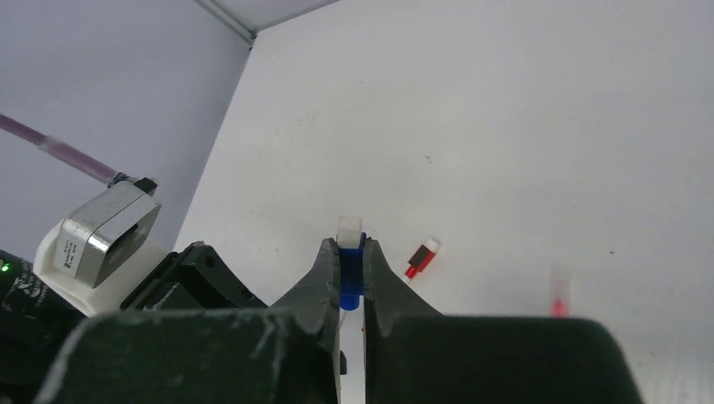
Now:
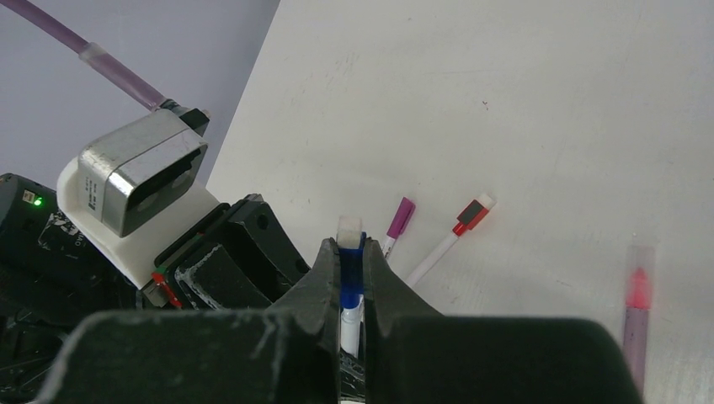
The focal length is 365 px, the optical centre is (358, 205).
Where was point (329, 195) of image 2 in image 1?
[295, 244]
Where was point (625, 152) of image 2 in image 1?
[541, 199]
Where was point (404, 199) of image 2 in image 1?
hidden
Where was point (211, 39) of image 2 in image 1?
[181, 99]
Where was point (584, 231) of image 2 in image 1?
[514, 269]
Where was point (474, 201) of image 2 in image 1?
[422, 246]
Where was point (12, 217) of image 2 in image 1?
moved
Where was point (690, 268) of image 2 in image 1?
[595, 296]
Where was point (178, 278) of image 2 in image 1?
hidden
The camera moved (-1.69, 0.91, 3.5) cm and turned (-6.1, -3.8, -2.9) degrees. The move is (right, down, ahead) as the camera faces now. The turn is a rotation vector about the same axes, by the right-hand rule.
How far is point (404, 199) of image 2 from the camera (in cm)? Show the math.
Match in image 1: hidden, so can't triangulate
Depth by eye ≈ 36.3 cm
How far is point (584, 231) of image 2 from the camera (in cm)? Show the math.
Match in image 1: (514, 269)
Lens distortion: small
Without the rotation = (514, 269) rotated by (6.1, 3.8, 2.9) degrees = (538, 239)
Parallax in x = 538 - 584 = -46 px
Pixels from centre = 538 - 358 = 180 px
Depth = (focal length × move right - pixels from centre × move ahead) / parallax = (365 × (-1.69) - 180 × 3.5) / (-46) = (-616.85 - 630) / (-46) = -1246.85 / (-46) = 27.1 cm
